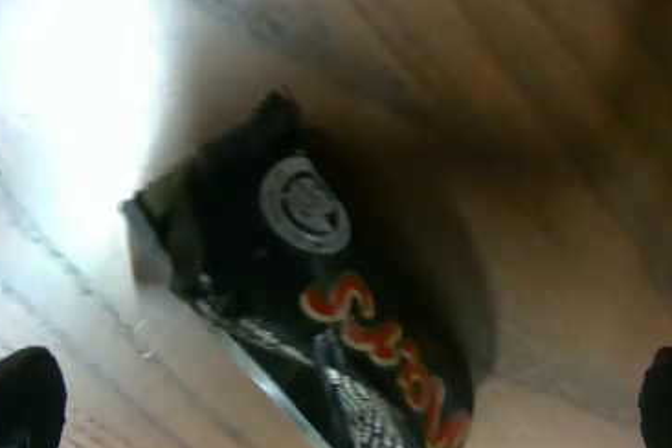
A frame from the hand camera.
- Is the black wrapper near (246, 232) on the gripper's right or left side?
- I'm going with left.
